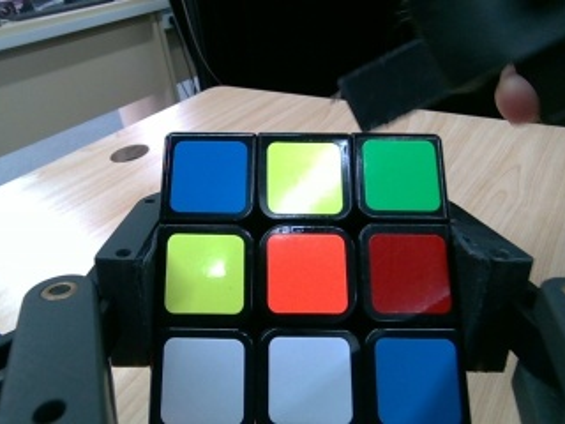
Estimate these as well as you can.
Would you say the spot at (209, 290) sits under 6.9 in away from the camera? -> Yes
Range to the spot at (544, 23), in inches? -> Looks like 3.1 in.
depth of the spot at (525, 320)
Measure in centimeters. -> That's 7.2 cm.
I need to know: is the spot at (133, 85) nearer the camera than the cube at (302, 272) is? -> No
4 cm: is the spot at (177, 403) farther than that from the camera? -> Yes
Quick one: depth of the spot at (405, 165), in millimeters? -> Roughly 88 mm.
